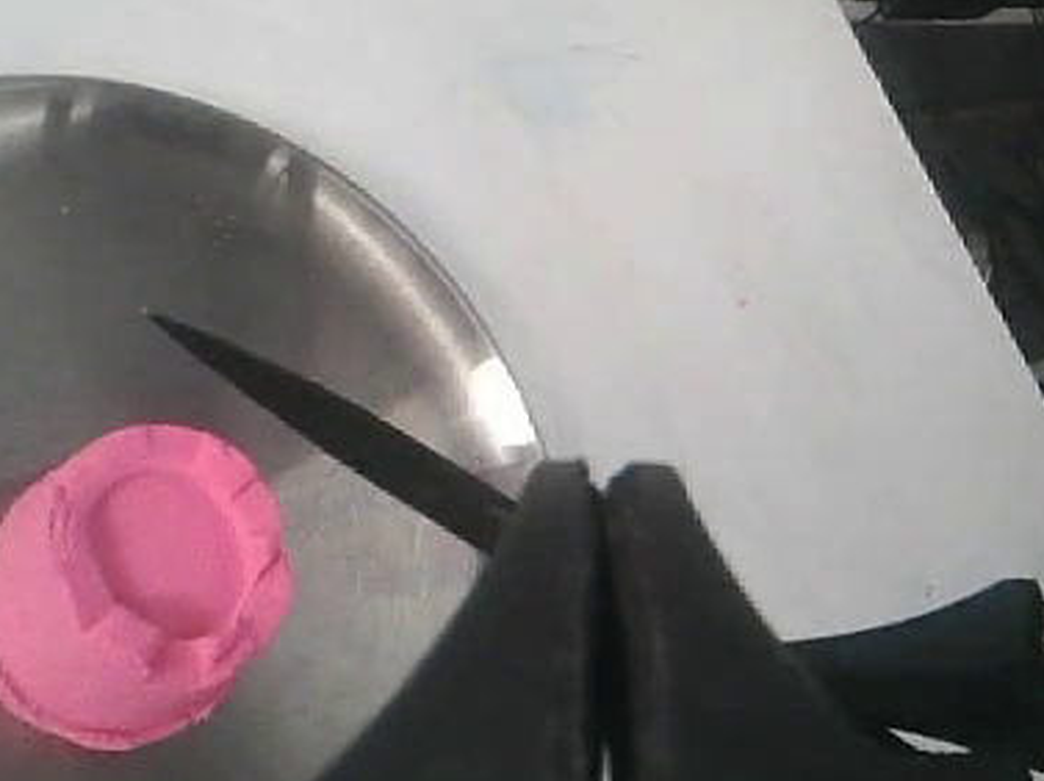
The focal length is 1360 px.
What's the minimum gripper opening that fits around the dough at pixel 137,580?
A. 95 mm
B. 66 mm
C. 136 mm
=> B
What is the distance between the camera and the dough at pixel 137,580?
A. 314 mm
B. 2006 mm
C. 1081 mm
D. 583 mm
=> A
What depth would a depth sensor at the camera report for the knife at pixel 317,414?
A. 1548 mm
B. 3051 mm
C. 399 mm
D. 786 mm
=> C
